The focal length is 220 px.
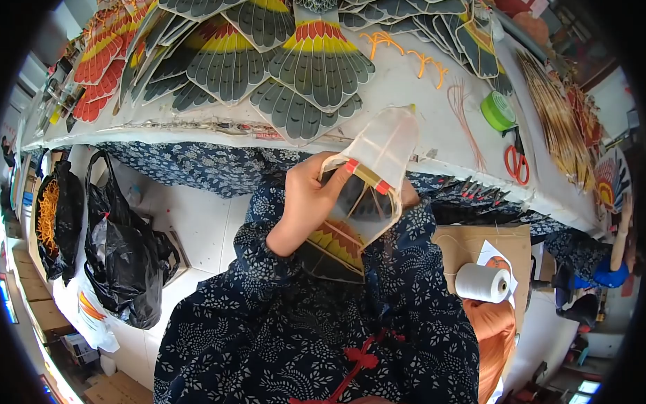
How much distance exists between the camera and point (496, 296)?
0.39 m

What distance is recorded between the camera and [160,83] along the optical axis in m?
0.34

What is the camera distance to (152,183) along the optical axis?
118.6 centimetres

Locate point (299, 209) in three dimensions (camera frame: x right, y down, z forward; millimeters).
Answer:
(-28, 9, 257)

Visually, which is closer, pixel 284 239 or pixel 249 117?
pixel 284 239

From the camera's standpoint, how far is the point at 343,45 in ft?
1.17

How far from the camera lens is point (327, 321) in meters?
0.34

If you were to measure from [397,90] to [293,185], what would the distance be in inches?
12.73

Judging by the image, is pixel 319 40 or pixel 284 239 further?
pixel 319 40

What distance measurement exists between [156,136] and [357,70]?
1.648 feet

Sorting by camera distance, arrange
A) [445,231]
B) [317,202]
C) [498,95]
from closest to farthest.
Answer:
[317,202] < [498,95] < [445,231]

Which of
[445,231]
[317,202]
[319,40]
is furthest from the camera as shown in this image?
[445,231]

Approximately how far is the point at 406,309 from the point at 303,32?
1.842 feet

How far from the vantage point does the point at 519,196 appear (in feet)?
1.41

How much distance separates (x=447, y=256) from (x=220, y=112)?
71.8cm

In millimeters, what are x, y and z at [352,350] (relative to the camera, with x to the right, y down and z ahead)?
(41, 210, 249)

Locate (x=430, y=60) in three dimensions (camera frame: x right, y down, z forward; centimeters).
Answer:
(27.8, -36.9, 41.6)

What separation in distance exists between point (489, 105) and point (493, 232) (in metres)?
0.47

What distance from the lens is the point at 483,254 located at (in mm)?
595

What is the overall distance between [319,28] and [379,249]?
1.462 ft

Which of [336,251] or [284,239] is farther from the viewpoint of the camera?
[336,251]

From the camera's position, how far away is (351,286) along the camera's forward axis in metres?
0.42

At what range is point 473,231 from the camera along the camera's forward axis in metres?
0.61
